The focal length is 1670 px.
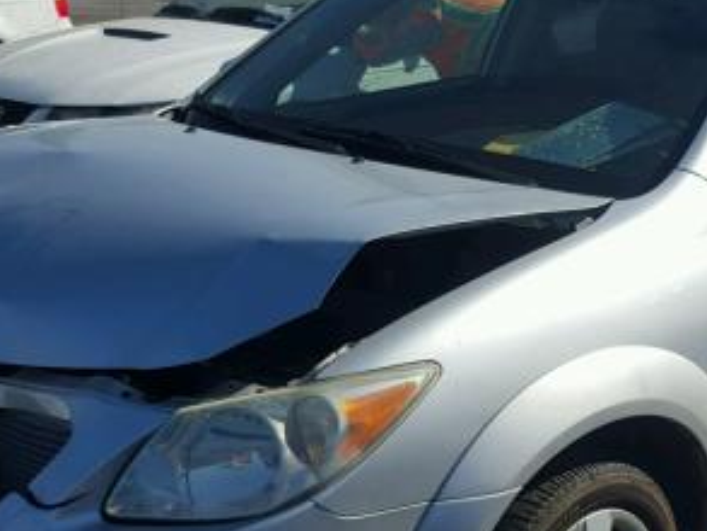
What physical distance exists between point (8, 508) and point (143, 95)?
481 centimetres

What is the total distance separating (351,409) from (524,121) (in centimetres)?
136

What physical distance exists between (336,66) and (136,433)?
73.3 inches

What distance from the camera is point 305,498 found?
2.98 meters

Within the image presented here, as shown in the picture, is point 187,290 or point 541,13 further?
point 541,13

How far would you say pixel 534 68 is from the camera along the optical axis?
439 cm

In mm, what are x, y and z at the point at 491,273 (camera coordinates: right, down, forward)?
(276, 17, 3357)

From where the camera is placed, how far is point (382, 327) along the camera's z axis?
3428mm

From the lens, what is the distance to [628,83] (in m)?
4.10

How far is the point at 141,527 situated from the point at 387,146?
57.3 inches

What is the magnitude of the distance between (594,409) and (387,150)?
3.50 ft

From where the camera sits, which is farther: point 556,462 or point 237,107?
point 237,107

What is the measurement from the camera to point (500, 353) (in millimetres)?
3202

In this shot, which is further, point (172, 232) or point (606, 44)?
point (606, 44)

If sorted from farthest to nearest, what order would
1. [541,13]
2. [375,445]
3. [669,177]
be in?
1. [541,13]
2. [669,177]
3. [375,445]

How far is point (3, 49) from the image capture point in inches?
342

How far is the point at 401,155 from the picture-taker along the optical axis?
4.08 m

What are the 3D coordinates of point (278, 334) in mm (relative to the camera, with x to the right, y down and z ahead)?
(-156, 145, 3525)

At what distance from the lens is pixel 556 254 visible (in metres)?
3.43

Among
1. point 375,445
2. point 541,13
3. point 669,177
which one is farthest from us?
point 541,13

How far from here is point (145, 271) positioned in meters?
3.34

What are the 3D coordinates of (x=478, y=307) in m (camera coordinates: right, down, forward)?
(0.24, 0.08, 3.24)

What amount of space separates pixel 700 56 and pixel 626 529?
121 centimetres
